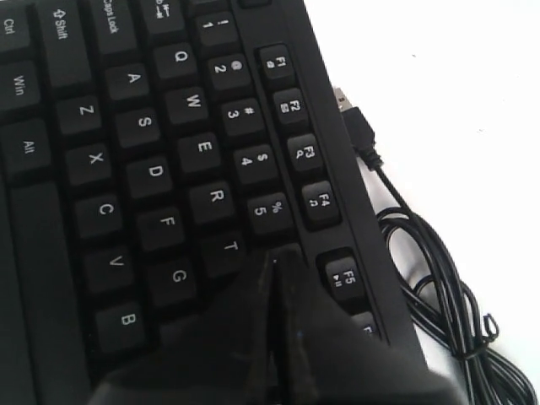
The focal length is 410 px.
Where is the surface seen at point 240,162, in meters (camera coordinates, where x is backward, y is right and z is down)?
(-0.151, -0.010, -0.009)

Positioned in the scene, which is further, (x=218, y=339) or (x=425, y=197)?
(x=425, y=197)

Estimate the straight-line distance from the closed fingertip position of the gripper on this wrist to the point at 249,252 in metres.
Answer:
0.029

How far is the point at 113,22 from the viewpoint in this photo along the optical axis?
0.159 meters

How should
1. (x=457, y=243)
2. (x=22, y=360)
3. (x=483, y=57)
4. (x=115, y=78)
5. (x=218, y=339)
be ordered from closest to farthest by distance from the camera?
1. (x=218, y=339)
2. (x=22, y=360)
3. (x=115, y=78)
4. (x=457, y=243)
5. (x=483, y=57)

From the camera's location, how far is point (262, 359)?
0.205 feet

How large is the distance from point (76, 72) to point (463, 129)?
6.47 inches

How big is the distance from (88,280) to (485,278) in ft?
0.509

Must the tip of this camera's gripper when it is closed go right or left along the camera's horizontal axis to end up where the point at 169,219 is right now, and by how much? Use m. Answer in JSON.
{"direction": "left", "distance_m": 0.036}

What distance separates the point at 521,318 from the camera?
17.4 cm

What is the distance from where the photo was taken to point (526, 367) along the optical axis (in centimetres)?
17.0

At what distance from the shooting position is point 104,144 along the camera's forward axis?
14.8 cm

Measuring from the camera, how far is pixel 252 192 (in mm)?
151

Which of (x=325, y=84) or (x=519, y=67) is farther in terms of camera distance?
(x=519, y=67)

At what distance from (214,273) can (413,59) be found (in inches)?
5.37

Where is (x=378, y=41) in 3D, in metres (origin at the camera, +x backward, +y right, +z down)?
(-0.197, 0.052, -0.068)

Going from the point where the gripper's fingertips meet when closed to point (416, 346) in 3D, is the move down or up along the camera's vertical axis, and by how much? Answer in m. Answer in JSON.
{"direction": "down", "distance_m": 0.021}

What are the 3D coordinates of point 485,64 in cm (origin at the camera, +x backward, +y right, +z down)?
(-20.1, 10.3, -5.8)

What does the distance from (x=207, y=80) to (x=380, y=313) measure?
10.6cm

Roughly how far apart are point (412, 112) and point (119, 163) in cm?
12.8

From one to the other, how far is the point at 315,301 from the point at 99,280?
8.4 centimetres

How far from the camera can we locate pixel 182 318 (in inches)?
5.40

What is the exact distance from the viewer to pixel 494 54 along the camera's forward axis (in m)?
0.203

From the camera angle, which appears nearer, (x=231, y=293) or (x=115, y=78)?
(x=231, y=293)

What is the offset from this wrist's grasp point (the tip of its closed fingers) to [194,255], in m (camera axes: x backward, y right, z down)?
(-0.023, -0.027, -0.010)

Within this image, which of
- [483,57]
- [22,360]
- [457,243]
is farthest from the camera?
[483,57]

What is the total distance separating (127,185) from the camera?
0.478 ft
